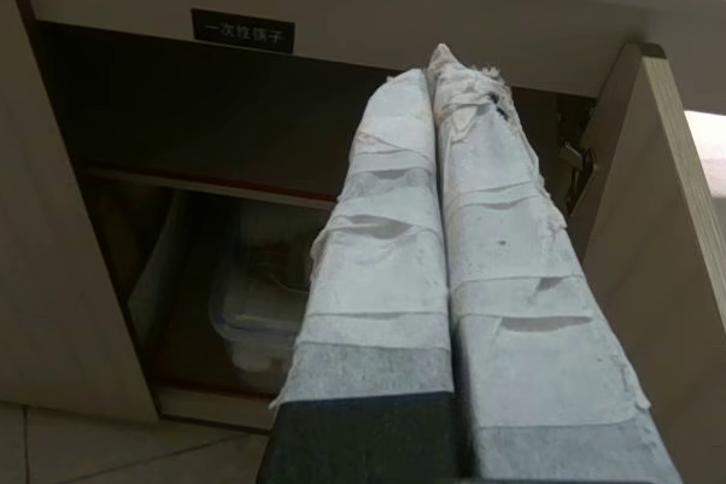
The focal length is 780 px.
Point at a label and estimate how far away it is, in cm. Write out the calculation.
Pixel: (239, 30)
Edge pixels: (192, 24), (293, 38)
Apparent size = √((293 - 192)² + (38 - 24)²) = 102 px
True size ≈ 6.7 cm
Depth = focal length × true size / apparent size = 780 × 6.7 / 102 = 51.2 cm
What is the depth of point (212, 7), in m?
0.49
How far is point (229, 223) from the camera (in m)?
1.03
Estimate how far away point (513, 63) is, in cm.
49.2
